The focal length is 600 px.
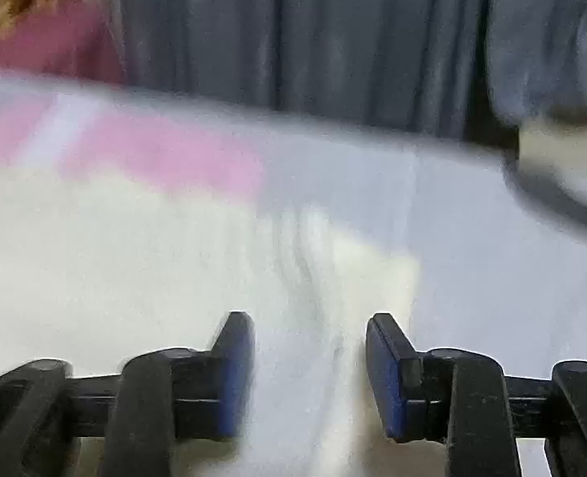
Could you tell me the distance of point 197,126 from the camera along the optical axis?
0.274 m

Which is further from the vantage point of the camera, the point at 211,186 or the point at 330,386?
the point at 211,186

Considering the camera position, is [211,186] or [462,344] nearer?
[462,344]

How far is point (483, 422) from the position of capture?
0.076 metres

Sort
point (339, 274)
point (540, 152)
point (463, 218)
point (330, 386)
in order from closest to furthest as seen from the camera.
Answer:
point (330, 386)
point (339, 274)
point (463, 218)
point (540, 152)

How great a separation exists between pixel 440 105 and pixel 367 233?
3.093 feet

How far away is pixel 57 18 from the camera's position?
3.735ft

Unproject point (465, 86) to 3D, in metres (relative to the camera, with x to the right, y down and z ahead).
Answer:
(0.319, -0.279, 1.049)

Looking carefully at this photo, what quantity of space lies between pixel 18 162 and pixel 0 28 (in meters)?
0.982

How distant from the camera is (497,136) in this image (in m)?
1.056

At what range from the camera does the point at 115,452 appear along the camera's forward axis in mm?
70

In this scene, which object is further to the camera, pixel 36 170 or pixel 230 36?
pixel 230 36

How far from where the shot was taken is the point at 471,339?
0.179 metres

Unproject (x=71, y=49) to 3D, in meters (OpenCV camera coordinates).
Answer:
(-0.448, -0.372, 1.099)

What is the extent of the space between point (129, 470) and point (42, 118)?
0.259 m

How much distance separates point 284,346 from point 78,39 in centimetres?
114.9

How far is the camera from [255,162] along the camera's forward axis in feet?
0.827

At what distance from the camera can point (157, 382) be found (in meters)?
0.088

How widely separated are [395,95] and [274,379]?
1065 millimetres

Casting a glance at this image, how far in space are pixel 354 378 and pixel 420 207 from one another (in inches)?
4.00

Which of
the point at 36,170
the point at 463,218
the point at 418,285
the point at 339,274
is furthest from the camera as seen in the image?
the point at 36,170

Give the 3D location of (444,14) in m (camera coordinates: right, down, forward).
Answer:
(0.267, -0.393, 0.983)

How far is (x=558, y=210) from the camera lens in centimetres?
22.8
